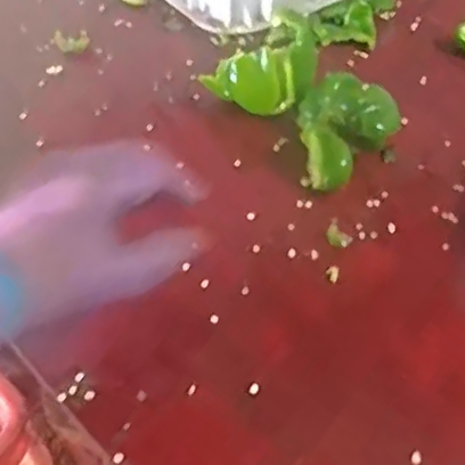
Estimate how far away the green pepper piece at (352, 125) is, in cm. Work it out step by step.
Edge pixels: (339, 71), (339, 188)
Physical size ≈ 8.3 cm
Size in pixels = 188 - 71 = 117 px
Focal length ≈ 700 px
Distance = focal length · physical size / size in pixels = 700 · 8.3 / 117 = 49.7 cm
